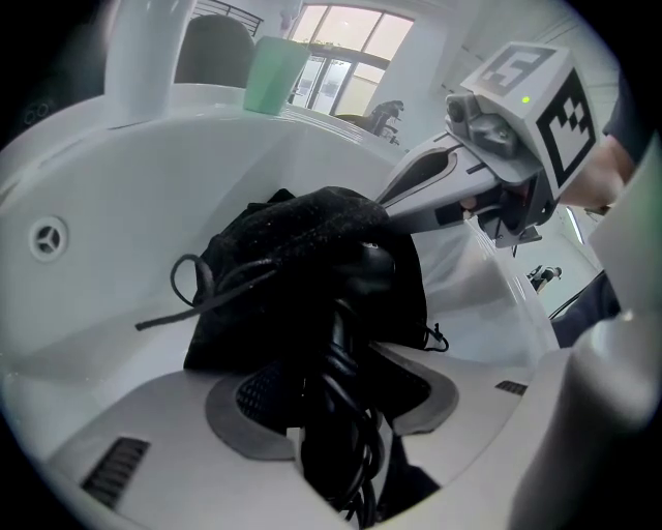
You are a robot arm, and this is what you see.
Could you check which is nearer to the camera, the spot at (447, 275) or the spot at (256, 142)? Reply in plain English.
Comparing the spot at (447, 275) with the spot at (256, 142), the nearer to the camera is the spot at (256, 142).
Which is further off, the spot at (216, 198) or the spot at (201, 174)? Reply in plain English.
Of the spot at (216, 198) and the spot at (201, 174), the camera is farther from the spot at (216, 198).
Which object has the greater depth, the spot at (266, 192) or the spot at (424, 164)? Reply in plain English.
Between the spot at (424, 164) and the spot at (266, 192), the one that lies farther from the camera is the spot at (266, 192).
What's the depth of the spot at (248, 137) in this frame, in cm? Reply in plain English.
The depth at the spot at (248, 137) is 12 centimetres.
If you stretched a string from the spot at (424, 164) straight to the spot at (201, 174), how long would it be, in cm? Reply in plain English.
The Euclidean distance from the spot at (424, 164) to the spot at (201, 174) measures 20 centimetres.
